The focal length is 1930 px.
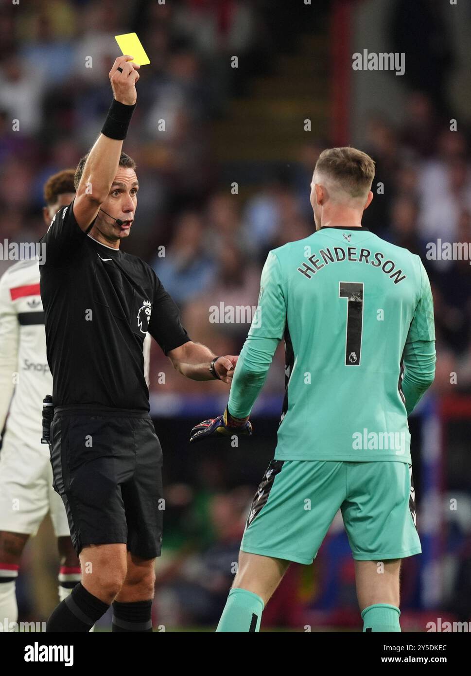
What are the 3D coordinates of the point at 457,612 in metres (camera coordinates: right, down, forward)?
(1.55, 1.91, 13.44)

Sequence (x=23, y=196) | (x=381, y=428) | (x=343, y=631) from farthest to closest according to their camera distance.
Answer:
(x=23, y=196) → (x=343, y=631) → (x=381, y=428)

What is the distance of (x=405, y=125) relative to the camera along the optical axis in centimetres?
1850

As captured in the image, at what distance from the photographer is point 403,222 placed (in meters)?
16.1

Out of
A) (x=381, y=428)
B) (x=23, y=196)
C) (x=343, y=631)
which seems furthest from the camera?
(x=23, y=196)

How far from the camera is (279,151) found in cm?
1925

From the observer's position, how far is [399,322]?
6855 mm

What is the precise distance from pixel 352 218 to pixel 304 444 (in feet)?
2.89

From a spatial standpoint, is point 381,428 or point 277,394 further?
point 277,394

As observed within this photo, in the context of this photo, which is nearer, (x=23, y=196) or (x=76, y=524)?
(x=76, y=524)

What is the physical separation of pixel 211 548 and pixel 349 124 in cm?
625

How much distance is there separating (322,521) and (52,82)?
13009 mm

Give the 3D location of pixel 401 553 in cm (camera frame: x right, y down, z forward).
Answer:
(58, 75, 669)

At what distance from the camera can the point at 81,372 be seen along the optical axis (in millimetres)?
7336

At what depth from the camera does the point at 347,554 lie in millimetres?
13617

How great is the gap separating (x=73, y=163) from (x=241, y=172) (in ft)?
6.29

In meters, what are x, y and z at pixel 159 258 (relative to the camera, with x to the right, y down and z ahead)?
(-0.67, -0.70, 16.92)

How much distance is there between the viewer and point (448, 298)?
1553 cm

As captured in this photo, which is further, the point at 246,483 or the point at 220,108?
the point at 220,108

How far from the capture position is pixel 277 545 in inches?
261

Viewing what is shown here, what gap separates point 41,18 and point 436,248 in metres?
5.75

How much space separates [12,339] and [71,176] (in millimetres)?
858

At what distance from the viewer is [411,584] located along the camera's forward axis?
44.9 feet
